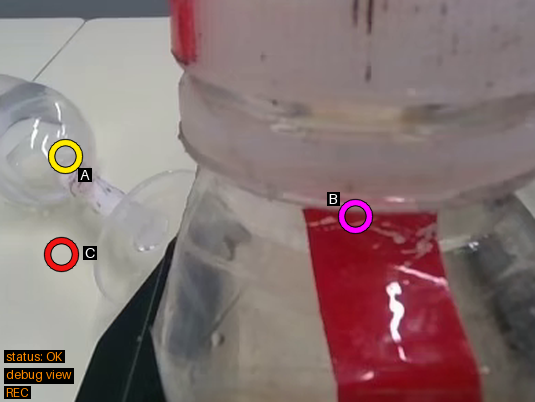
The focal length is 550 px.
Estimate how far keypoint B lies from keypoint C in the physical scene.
about 26.7 cm
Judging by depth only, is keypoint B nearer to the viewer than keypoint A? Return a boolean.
true
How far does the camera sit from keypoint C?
about 29.7 cm
